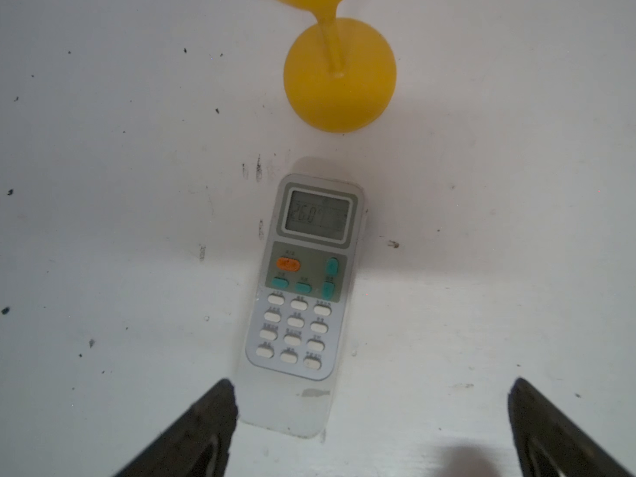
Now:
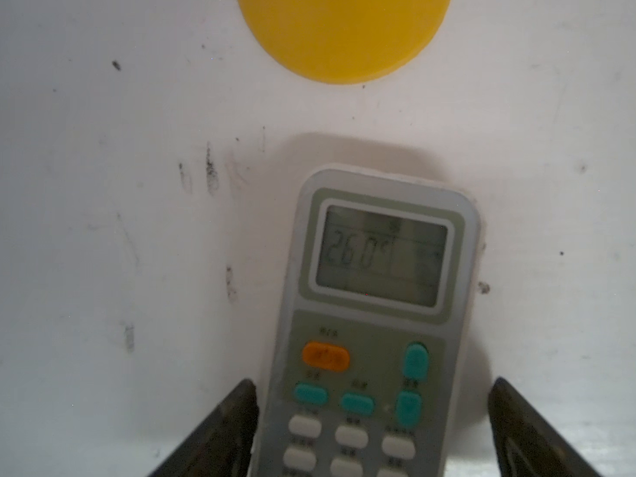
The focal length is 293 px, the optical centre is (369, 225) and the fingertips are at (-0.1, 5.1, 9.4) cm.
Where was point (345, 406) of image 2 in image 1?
[296, 290]
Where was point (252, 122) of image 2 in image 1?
[283, 147]
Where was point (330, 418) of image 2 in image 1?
[288, 295]
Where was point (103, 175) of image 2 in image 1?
[202, 165]
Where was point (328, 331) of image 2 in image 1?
[290, 252]
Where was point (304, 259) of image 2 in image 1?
[280, 216]
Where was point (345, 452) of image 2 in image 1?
[296, 313]
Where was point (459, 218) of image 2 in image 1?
[355, 197]
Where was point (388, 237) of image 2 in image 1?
[321, 206]
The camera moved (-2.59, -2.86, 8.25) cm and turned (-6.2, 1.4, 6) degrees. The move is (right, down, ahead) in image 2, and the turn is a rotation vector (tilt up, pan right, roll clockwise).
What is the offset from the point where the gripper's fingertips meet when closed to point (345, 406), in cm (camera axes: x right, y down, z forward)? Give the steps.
In image 1: (296, 290)
Lens distortion: small
Without the rotation = (296, 290) rotated by (6.2, -1.4, -6) degrees = (295, 265)
Parallax in y = 265 - 406 = -141 px
Pixels from centre = 265 - 225 = 40 px
Depth = (focal length × move down - pixels from centre × move ahead) / parallax = (293 × (-2.86) - 40 × 8.25) / (-141) = (-837.98 - 330) / (-141) = -1167.98 / (-141) = 8.3 cm
Right of the camera ≈ -0.7 cm
Down from the camera ≈ 4.8 cm
From the fingertips = (right, down, depth) - fingertips = (-0.7, 4.8, 8.3) - (-0.1, 5.1, 9.4) = (-0.6, -0.3, -1.1) cm
Would closing now pinch that exact spot? yes
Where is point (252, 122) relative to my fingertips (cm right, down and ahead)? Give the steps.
In image 1: (283, 147)
Lens distortion: small, but non-square pixels can throw off triangulation
Depth ≈ 9.9 cm
Right of the camera ≈ -4.0 cm
Down from the camera ≈ -3.3 cm
From the fingertips = (right, down, depth) - fingertips = (-4.0, -3.3, 9.9) - (-0.1, 5.1, 9.4) = (-3.9, -8.4, 0.5) cm
Would closing now pinch that exact spot? no
